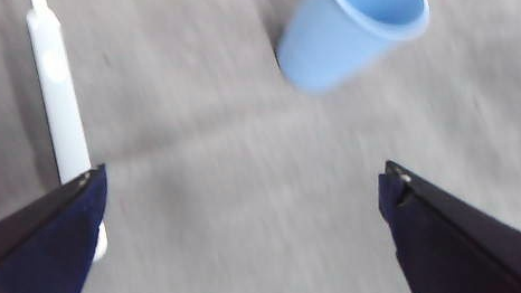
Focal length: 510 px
Scanning the image right to left, which of the cup @ (x=353, y=13) or the brush @ (x=39, y=9) would the arm reach last?

The brush.

To put a marker next to the cup @ (x=353, y=13) on the side farthest from the brush @ (x=39, y=9), should it go on the right or left of the cup @ (x=353, y=13) in the photo?

Right.

